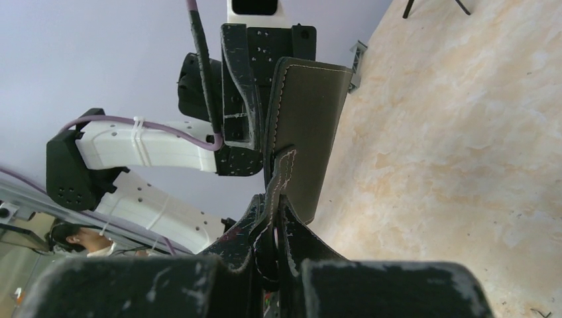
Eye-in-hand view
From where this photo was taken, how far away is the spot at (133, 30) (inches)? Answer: About 25.9 inches
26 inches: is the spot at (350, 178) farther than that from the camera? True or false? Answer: False
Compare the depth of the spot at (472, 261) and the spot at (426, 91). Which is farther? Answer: The spot at (426, 91)
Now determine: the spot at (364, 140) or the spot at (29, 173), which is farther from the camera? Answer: The spot at (29, 173)
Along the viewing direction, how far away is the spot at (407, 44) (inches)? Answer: About 21.0 inches
